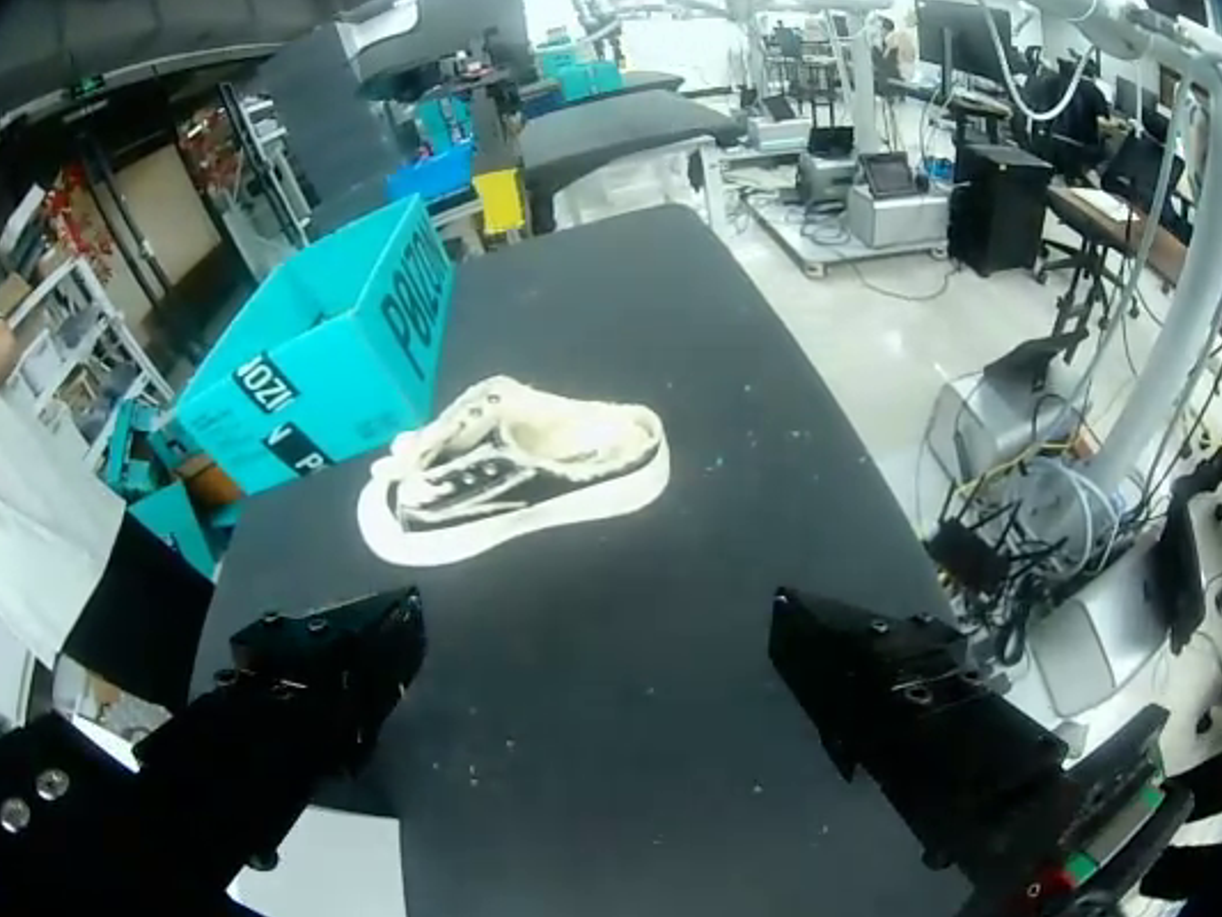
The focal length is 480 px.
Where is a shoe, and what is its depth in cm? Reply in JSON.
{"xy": [517, 459], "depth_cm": 30.4}
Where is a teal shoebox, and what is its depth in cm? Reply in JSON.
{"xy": [322, 367], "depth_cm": 40.6}
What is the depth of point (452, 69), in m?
0.215
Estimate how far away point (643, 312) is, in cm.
54.1
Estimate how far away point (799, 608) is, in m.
0.091
